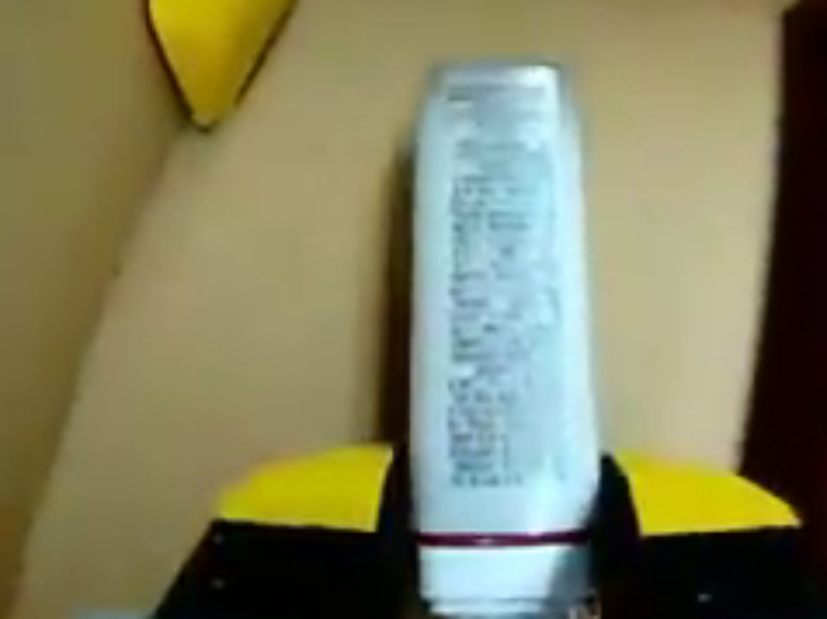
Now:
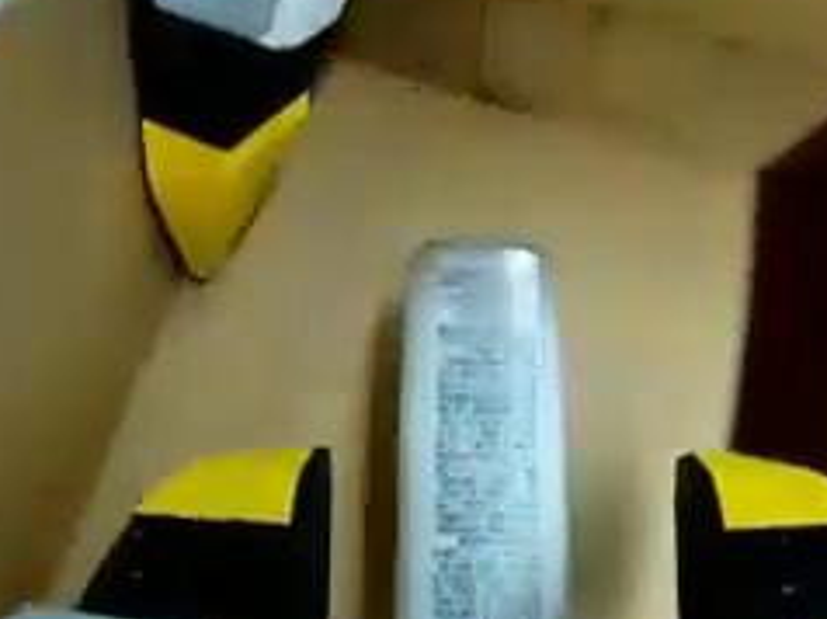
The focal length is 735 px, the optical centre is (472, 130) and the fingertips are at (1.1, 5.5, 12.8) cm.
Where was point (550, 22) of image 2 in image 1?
out of view
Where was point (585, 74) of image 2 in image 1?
out of view
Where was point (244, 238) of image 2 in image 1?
[252, 84]
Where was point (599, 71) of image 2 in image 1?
out of view
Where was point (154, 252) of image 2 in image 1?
[156, 95]
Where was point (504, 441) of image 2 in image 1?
[522, 260]
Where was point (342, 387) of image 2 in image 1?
[355, 228]
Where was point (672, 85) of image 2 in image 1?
out of view
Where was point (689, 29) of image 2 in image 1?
out of view
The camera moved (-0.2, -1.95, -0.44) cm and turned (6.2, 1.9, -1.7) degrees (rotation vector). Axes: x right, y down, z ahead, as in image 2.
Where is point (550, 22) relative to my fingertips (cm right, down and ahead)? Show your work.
Match in image 1: out of view, so can't triangulate
Estimated depth ≈ 16.0 cm
Right of the camera = (x − centre x) × depth ÷ focal length = (550 − 472) × 16.0 ÷ 735 = 1.7 cm
Down from the camera = (y − centre y) × depth ÷ focal length = (22 − 130) × 16.0 ÷ 735 = -2.4 cm
Offset = (right, down, depth) − fingertips = (1.7, -2.4, 16.0) − (1.1, 5.5, 12.8) = (0.6, -7.9, 3.2) cm
Would closing now pinch that exact spot? no
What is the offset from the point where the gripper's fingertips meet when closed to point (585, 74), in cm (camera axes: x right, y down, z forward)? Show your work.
Match in image 1: out of view, so can't triangulate
Estimated depth ≈ 17.0 cm
Right of the camera = (x − centre x) × depth ÷ focal length = (585 − 472) × 17.0 ÷ 735 = 2.6 cm
Down from the camera = (y − centre y) × depth ÷ focal length = (74 − 130) × 17.0 ÷ 735 = -1.3 cm
Offset = (right, down, depth) − fingertips = (2.6, -1.3, 17.0) − (1.1, 5.5, 12.8) = (1.5, -6.8, 4.2) cm
Would closing now pinch that exact spot? no
